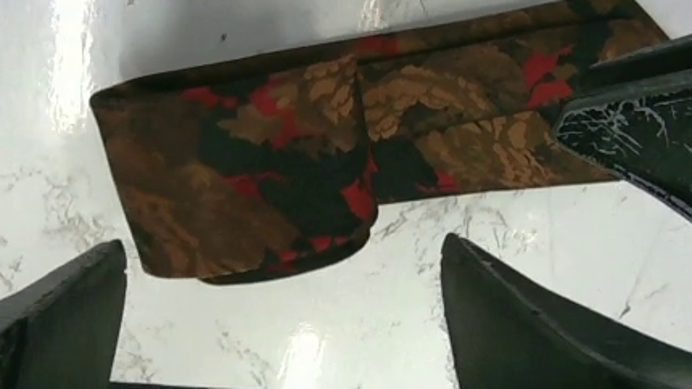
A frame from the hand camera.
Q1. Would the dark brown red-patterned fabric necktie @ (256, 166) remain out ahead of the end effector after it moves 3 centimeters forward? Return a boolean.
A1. True

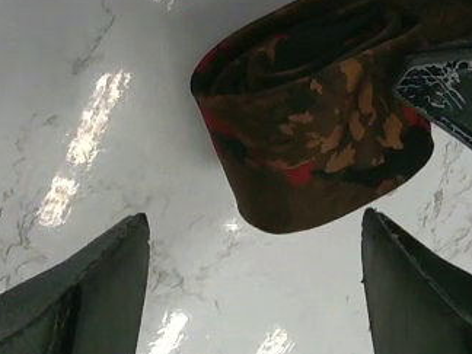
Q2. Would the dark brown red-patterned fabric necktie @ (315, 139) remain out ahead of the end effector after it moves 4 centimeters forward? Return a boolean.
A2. False

